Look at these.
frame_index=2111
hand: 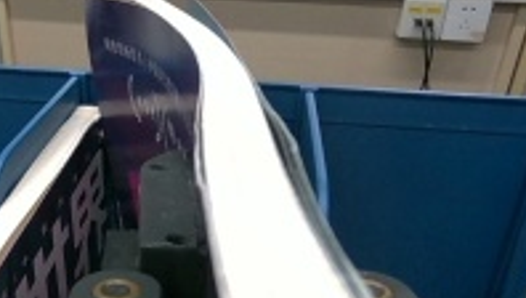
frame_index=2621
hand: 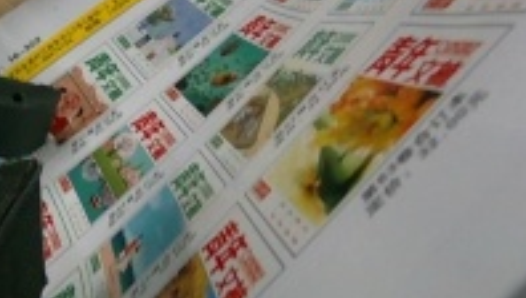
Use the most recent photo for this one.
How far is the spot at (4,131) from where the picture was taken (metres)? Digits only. 0.135
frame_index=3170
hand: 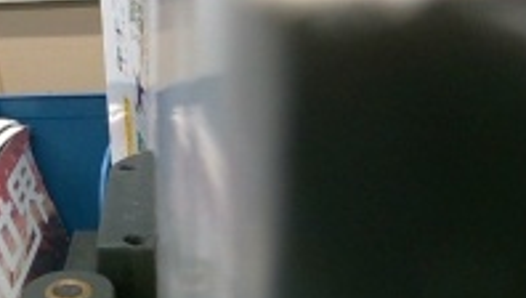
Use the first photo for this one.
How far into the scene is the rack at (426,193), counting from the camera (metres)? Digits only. 0.223
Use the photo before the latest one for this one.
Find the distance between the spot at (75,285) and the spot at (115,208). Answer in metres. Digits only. 0.021
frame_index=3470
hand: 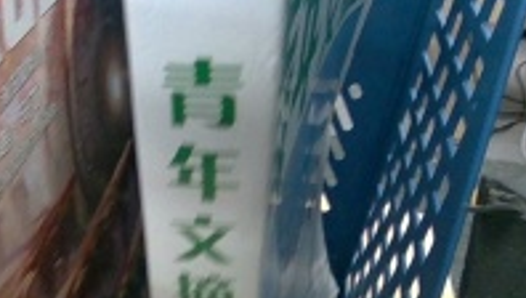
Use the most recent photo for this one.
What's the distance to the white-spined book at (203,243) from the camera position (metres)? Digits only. 0.080
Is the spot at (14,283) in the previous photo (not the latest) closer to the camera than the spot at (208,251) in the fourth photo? No.
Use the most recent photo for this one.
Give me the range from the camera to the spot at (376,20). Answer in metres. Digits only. 0.271
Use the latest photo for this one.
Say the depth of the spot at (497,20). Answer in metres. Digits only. 0.180
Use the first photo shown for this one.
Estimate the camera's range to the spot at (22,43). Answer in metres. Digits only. 1.347
